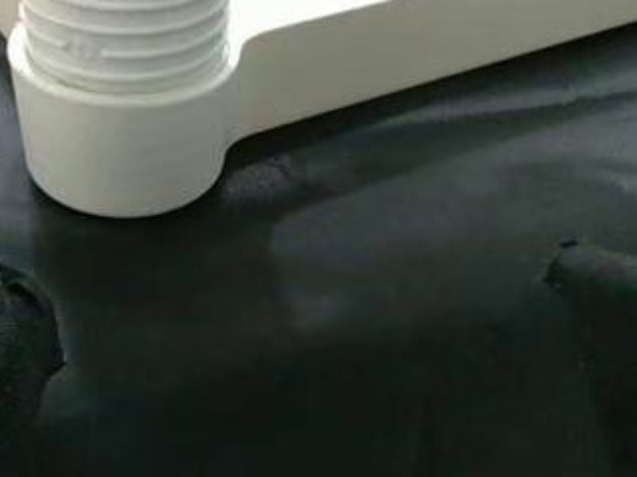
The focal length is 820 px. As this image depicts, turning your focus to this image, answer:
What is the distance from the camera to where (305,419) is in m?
0.180

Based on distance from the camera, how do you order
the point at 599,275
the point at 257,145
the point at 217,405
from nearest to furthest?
the point at 599,275
the point at 217,405
the point at 257,145

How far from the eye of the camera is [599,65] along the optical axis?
0.272 metres

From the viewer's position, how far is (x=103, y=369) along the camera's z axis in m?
0.160

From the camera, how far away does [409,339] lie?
185 mm

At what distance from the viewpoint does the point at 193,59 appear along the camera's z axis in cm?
17.1

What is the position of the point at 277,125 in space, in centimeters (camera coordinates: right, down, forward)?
(-1.2, -3.0, 21.9)

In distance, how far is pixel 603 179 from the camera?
0.748ft

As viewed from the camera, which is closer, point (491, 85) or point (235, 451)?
point (235, 451)

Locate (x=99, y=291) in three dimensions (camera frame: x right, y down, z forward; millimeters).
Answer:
(-48, 12, 173)

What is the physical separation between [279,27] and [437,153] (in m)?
0.059

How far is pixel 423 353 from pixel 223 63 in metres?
0.080

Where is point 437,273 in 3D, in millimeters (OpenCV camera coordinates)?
(27, 8, 194)

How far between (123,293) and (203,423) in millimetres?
33

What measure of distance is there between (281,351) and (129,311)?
3.3 centimetres

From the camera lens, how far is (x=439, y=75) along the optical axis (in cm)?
24.6

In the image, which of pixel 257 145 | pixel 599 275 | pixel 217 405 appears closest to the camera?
pixel 599 275

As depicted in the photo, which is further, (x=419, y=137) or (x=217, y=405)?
(x=419, y=137)

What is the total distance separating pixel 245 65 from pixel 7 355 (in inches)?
4.93

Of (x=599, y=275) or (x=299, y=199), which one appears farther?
(x=299, y=199)

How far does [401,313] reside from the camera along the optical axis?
0.185m

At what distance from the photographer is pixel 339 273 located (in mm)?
189

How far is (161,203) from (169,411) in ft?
0.172
